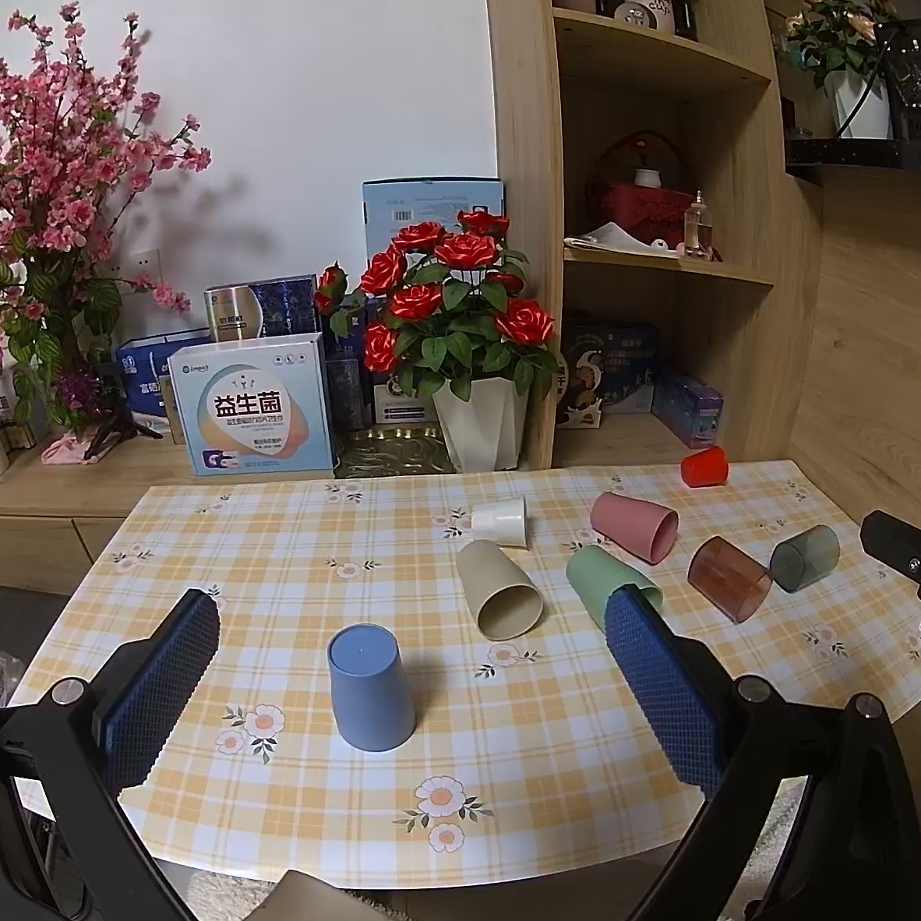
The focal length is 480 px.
If the beige cup at (496, 615) and the blue cup at (371, 692) swapped places, would the beige cup at (496, 615) end up farther from the camera than it is now? no
Viewed from the camera, which direction does the pink cup at (643, 527) move if it trades places with the beige cup at (496, 615): right or left? left
Picture this frame reflected across its vertical center line. On which side of the pink cup at (643, 527), left or right, does the white cup at (500, 524) land? right
If someone viewed this photo upside down, would the white cup at (500, 524) look higher than the blue cup at (371, 692) to them? no
Suppose both were swapped for identical balls at the same spots. Which ball would appear larger, the pink cup at (643, 527) or the blue cup at (371, 692)? the blue cup
